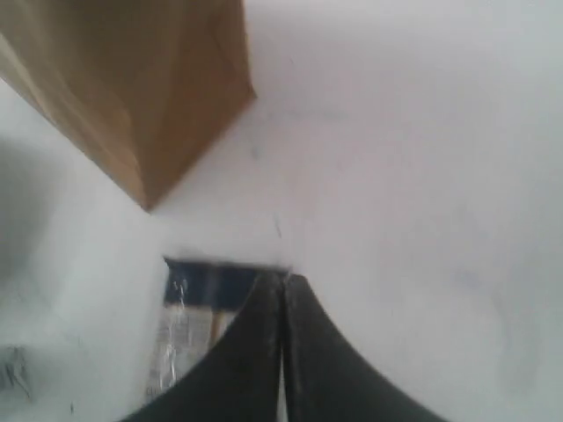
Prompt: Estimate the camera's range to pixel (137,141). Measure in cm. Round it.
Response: Around 28 centimetres

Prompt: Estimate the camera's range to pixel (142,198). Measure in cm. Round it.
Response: Around 35 centimetres

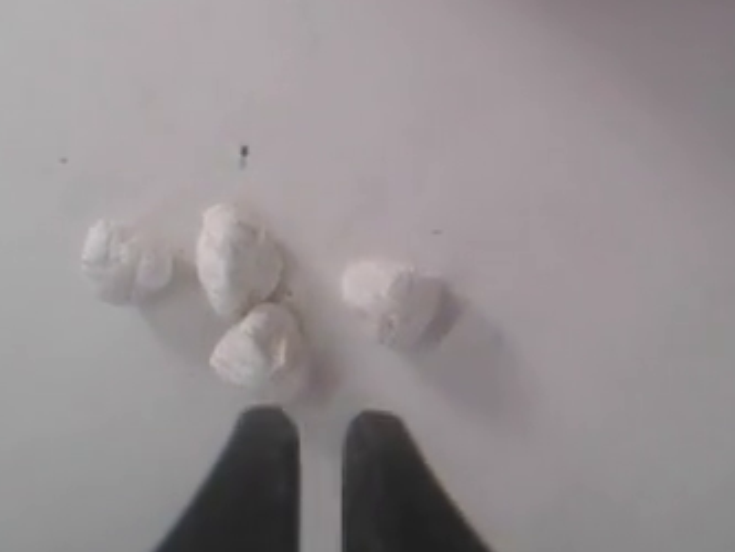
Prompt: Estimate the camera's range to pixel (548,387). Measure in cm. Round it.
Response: Around 25 centimetres

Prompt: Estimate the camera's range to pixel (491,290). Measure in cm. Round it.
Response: Around 25 centimetres

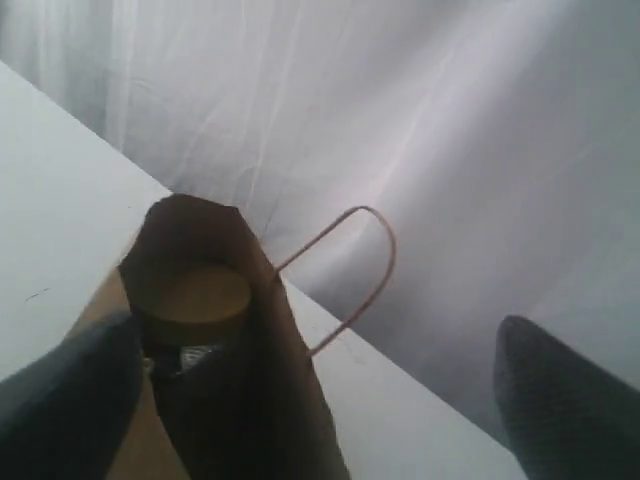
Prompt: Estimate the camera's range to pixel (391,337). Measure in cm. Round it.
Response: Around 75 centimetres

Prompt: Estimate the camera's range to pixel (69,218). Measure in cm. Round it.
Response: Around 68 centimetres

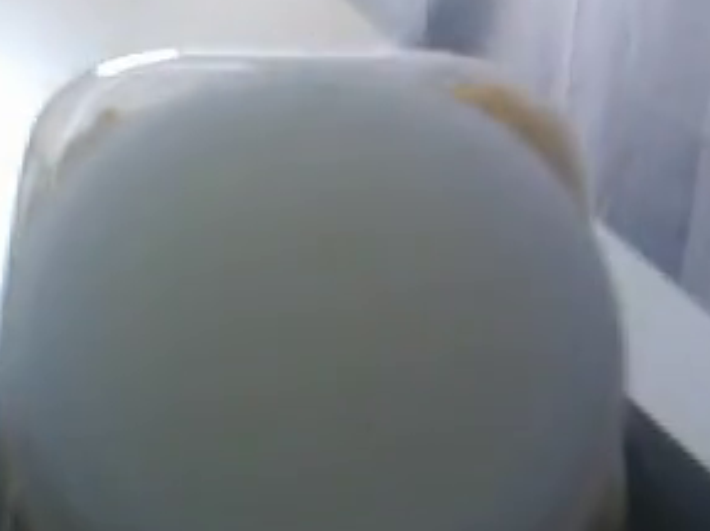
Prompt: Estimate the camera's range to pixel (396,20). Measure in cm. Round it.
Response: Around 155 centimetres

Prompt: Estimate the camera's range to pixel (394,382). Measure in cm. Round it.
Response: Around 8 centimetres

